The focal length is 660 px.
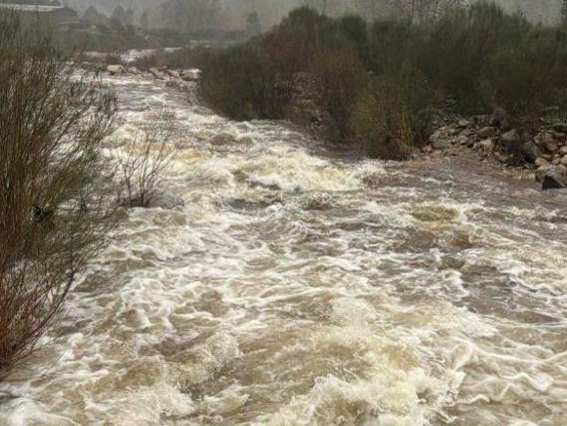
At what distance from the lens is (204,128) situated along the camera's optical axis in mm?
14310

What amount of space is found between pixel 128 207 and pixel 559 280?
4877 millimetres

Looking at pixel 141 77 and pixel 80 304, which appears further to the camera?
pixel 141 77

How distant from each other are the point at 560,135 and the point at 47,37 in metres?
7.83

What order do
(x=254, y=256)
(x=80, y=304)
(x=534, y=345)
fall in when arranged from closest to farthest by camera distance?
1. (x=534, y=345)
2. (x=80, y=304)
3. (x=254, y=256)

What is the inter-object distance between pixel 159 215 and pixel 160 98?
41.2ft

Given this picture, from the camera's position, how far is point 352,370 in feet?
13.5

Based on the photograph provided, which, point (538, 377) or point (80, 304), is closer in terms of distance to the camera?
point (538, 377)

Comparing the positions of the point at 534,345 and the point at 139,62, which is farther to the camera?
the point at 139,62

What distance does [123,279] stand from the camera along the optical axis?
5971 mm

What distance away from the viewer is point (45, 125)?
493 centimetres

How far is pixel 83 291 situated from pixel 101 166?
7.27 feet

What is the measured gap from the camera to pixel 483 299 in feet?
17.4

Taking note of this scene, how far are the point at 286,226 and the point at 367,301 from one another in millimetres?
2566

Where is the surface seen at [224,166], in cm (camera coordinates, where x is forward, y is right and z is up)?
(1074, -88, 74)

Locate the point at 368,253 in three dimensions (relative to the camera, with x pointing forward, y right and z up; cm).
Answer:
(659, 86, -41)

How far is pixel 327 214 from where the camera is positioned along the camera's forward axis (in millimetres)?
8134

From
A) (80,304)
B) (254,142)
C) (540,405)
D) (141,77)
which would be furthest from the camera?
(141,77)

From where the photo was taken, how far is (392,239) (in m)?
7.04

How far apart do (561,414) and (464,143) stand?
8598 millimetres

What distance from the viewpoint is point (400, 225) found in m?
7.53

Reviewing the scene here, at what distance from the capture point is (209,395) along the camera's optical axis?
4.02 metres

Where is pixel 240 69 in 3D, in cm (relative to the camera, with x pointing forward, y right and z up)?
(1605, -94, 339)
